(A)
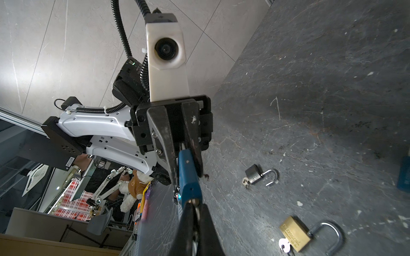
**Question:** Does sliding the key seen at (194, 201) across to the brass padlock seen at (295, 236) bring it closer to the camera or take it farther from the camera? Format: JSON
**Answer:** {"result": "farther"}

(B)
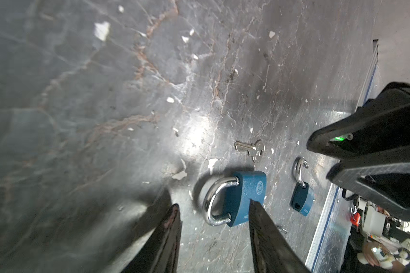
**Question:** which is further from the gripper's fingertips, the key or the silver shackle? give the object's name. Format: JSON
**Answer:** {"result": "key"}

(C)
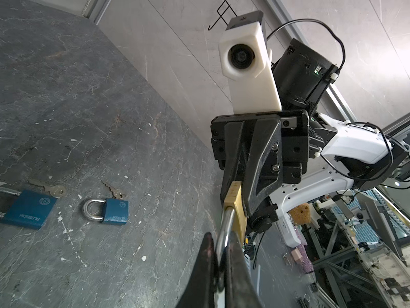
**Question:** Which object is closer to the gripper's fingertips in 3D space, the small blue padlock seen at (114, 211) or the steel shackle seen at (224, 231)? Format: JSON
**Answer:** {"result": "steel shackle"}

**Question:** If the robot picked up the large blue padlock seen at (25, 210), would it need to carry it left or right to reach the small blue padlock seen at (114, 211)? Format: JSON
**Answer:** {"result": "right"}

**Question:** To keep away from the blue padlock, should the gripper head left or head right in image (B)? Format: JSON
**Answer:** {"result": "left"}

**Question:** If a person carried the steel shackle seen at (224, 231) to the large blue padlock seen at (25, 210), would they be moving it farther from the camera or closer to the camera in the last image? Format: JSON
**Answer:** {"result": "farther"}

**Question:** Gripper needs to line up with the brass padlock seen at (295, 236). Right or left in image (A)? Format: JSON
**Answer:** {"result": "right"}

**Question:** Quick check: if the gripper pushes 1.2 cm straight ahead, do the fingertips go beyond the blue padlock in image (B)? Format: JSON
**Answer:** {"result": false}

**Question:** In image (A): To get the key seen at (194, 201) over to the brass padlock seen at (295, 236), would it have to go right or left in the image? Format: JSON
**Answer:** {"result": "right"}

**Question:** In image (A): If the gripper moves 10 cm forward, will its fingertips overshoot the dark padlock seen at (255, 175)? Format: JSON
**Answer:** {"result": false}

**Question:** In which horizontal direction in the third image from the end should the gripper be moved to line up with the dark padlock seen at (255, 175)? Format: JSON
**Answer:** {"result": "right"}

